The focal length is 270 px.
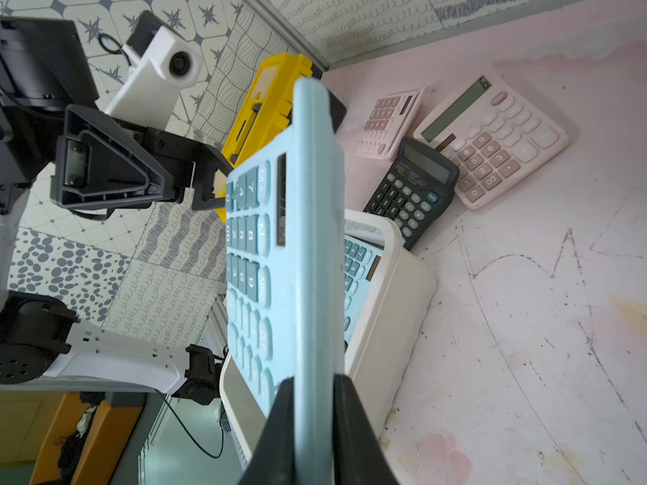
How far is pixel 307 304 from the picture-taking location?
0.061 meters

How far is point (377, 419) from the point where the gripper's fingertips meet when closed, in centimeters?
28.1

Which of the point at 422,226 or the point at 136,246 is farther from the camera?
the point at 136,246

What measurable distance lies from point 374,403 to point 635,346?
9.03 inches

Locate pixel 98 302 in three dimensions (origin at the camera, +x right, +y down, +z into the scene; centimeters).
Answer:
(-57.7, 14.2, 67.3)

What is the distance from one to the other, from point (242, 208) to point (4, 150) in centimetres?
24.1

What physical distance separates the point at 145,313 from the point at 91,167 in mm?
700

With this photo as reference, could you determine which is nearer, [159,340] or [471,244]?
[471,244]

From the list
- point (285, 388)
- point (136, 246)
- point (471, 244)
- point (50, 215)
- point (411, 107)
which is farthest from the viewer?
point (136, 246)

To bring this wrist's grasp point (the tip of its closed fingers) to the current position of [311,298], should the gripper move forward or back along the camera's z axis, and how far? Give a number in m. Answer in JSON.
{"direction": "back", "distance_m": 0.035}

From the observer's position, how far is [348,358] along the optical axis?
0.826ft

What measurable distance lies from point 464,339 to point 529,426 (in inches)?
3.40

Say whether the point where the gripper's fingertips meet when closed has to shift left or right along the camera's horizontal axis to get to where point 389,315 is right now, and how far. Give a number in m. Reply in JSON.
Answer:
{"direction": "right", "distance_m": 0.069}

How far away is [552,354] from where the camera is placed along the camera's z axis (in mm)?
268

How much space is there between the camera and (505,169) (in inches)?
13.04

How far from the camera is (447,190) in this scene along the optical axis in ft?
1.194

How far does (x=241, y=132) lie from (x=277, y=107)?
0.346 feet

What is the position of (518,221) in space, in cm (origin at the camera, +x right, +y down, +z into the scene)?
(22.3, -2.3, 32.1)

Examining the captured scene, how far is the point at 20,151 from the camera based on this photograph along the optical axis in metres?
0.229

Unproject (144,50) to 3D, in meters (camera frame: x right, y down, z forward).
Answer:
(-0.143, -0.142, 0.207)

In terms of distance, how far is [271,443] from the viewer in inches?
2.59

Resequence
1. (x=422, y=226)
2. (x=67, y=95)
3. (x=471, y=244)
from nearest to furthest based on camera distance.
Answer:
(x=67, y=95), (x=471, y=244), (x=422, y=226)

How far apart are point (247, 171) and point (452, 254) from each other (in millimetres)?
306

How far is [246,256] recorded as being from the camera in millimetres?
152

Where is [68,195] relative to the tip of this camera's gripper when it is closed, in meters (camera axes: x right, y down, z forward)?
(-0.175, -0.080, 0.085)

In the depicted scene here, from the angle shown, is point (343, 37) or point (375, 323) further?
point (343, 37)

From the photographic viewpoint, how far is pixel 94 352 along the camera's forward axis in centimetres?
39.6
